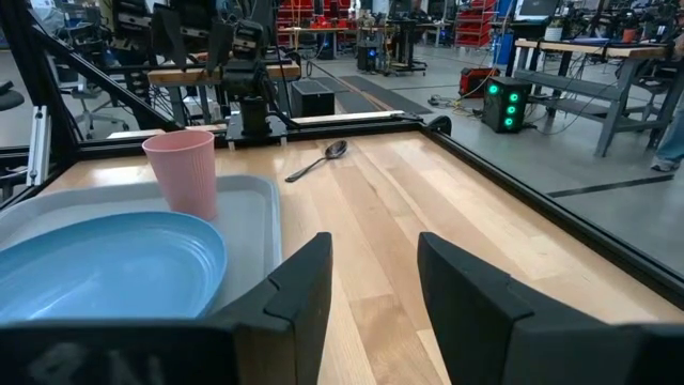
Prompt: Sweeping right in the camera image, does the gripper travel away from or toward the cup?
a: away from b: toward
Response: a

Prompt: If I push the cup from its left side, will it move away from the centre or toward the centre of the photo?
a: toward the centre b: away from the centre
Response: a

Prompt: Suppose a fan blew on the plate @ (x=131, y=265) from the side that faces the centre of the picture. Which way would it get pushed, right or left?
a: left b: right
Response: a

